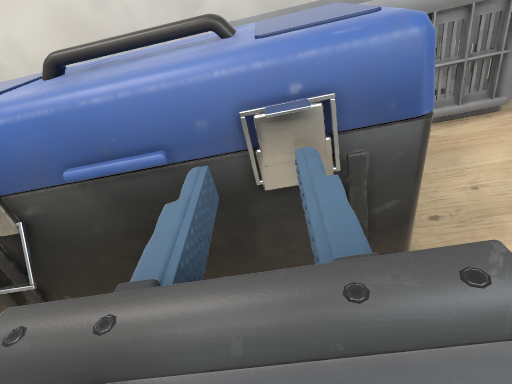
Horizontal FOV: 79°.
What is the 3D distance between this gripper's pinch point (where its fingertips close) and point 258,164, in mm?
42

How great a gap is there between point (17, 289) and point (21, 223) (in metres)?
0.048

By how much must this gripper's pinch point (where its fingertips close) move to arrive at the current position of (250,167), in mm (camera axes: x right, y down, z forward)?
(-3, -7, 47)

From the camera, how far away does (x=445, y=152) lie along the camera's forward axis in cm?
37.4

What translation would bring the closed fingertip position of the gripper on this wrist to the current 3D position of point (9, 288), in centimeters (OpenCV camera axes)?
(-17.8, 7.8, 7.3)

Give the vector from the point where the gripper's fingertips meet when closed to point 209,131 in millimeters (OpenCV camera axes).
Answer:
(-27, -28, 35)

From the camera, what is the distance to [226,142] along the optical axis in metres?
0.191

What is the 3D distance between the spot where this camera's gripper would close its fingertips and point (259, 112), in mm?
43

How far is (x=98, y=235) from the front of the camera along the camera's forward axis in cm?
23.3

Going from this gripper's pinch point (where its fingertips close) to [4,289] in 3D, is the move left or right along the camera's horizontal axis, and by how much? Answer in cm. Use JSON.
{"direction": "left", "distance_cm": 18.2}

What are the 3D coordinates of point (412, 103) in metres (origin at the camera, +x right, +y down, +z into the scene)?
(0.089, -0.050, 0.177)

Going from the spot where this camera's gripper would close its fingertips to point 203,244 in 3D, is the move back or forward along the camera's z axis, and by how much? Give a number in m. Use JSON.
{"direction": "back", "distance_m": 0.033}

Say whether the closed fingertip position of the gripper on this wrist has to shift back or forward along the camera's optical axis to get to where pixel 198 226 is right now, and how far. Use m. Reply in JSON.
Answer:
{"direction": "back", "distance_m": 0.036}

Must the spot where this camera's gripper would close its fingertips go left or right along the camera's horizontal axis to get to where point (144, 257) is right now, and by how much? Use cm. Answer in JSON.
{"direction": "left", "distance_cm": 3.5}

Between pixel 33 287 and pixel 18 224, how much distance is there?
46mm

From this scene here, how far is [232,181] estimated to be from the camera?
0.206 metres

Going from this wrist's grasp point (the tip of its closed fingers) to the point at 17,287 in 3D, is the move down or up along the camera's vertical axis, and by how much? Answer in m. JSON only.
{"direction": "down", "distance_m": 0.077}

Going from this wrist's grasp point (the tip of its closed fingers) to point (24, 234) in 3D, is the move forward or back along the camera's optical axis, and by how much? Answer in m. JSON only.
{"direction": "forward", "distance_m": 0.069}

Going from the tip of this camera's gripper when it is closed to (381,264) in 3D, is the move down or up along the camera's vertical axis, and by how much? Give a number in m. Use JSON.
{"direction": "down", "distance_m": 0.023}
